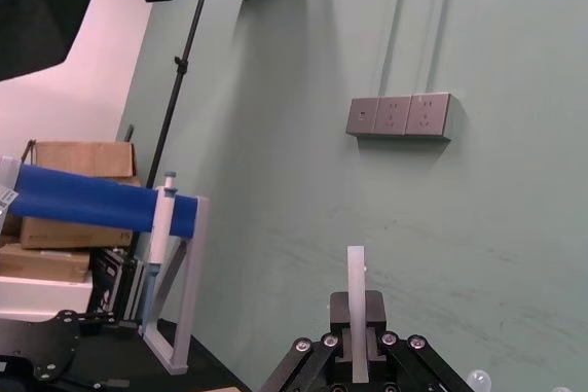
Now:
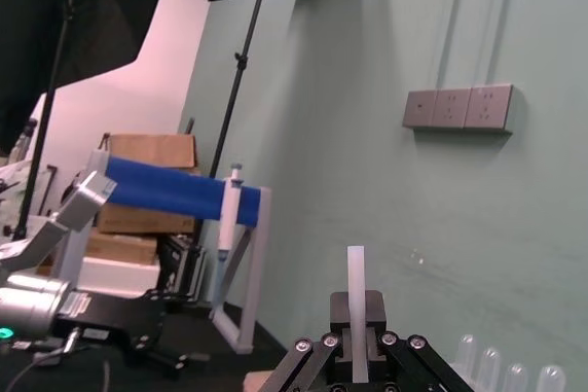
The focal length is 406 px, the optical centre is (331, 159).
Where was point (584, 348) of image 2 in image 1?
[517, 347]
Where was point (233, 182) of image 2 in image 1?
[167, 191]
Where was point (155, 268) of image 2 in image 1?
[88, 285]
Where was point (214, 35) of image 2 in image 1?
[155, 39]
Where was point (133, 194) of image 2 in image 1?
[50, 205]
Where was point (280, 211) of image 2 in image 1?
[223, 221]
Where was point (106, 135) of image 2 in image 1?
[31, 142]
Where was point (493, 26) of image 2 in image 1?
[432, 36]
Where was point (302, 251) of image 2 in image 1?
[246, 262]
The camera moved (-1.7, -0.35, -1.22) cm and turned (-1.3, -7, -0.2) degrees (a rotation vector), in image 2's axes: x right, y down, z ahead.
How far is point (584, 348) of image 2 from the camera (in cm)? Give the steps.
Match in image 1: (517, 347)
Lens distortion: small
Without the rotation = (517, 347) rotated by (1.3, 7, 0.2) degrees = (578, 349)
Parallax in x = 578 - 584 = -6 px, too small to triangulate
Depth by eye ≈ 60.8 cm
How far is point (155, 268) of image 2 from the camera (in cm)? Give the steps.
Match in image 1: (88, 285)
Lens distortion: small
Without the rotation = (88, 285) rotated by (1.3, 7, 0.2) degrees = (152, 267)
Parallax in x = 152 - 155 = -3 px, too small to triangulate
Depth by eye ≈ 166.6 cm
